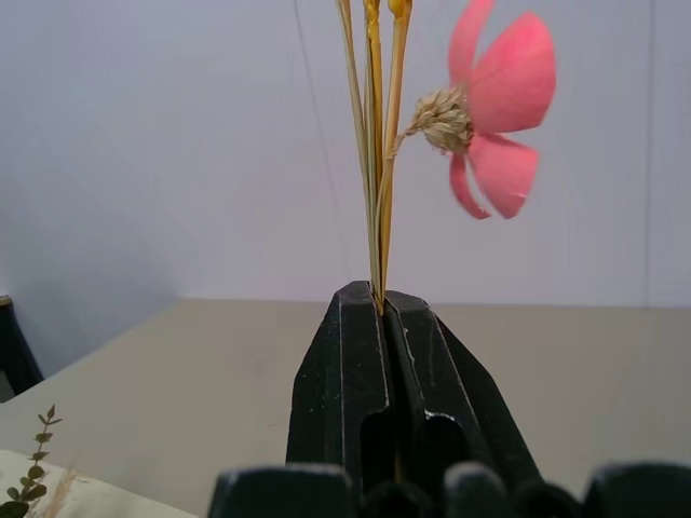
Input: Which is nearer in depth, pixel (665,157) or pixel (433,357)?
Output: pixel (433,357)
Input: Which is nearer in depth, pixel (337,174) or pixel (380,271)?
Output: pixel (380,271)
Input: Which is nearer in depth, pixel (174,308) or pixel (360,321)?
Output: pixel (360,321)
